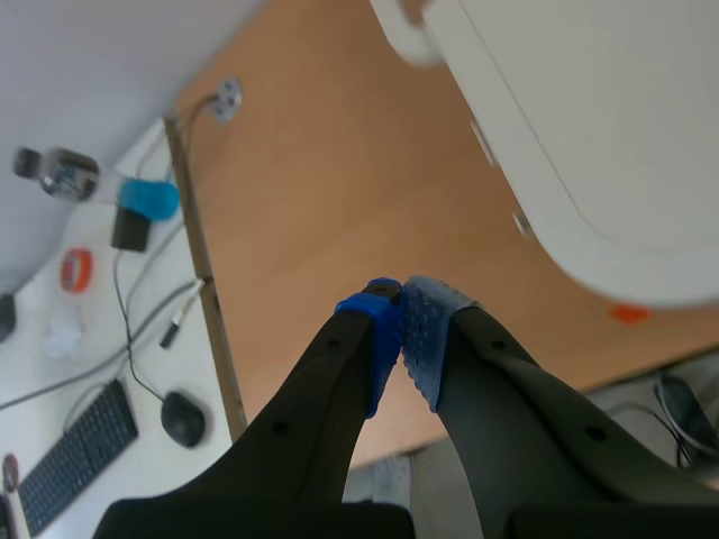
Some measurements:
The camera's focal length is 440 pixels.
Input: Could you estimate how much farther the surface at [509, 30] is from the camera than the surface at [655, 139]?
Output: about 4.1 cm
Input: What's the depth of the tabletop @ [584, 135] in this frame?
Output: about 20.8 cm
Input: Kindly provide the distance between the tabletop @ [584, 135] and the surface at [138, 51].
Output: about 74.0 cm
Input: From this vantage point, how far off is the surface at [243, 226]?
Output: about 65.9 cm
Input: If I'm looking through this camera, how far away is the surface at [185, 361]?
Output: about 67.7 cm
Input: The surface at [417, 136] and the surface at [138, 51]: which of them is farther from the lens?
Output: the surface at [138, 51]
